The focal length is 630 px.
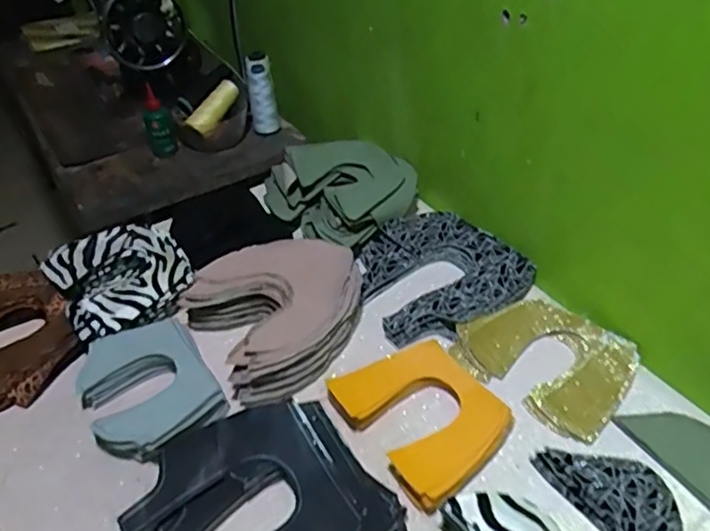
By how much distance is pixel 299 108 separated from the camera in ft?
3.688

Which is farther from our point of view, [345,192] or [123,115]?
[123,115]

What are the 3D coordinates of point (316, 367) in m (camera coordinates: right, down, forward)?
(-0.040, 0.105, 0.644)

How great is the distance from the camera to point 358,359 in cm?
70.5

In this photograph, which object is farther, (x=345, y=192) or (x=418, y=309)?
(x=345, y=192)

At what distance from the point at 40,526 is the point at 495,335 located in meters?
0.467

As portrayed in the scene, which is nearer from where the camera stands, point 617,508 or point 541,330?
point 617,508

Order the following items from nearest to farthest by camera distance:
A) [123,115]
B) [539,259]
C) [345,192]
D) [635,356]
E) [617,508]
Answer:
[617,508] → [635,356] → [539,259] → [345,192] → [123,115]

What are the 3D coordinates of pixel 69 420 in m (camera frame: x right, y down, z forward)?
(-0.290, 0.157, 0.635)

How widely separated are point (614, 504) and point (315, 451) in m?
0.255

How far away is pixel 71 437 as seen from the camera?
0.619 metres

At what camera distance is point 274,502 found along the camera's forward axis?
553mm

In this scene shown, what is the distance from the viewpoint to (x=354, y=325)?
0.704 m

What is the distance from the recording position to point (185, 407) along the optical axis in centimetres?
59.5

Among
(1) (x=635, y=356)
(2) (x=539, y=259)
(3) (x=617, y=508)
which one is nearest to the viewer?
(3) (x=617, y=508)

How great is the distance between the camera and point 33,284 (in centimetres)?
73.4

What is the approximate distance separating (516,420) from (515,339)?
0.096 m

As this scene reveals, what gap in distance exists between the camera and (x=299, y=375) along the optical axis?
632 mm

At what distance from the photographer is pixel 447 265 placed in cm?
74.4

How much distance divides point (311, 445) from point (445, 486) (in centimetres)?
12.2

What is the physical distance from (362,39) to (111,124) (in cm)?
52.4

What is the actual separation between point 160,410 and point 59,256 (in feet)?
0.884

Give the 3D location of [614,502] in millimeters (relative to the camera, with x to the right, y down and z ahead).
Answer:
(216, 197, 521)
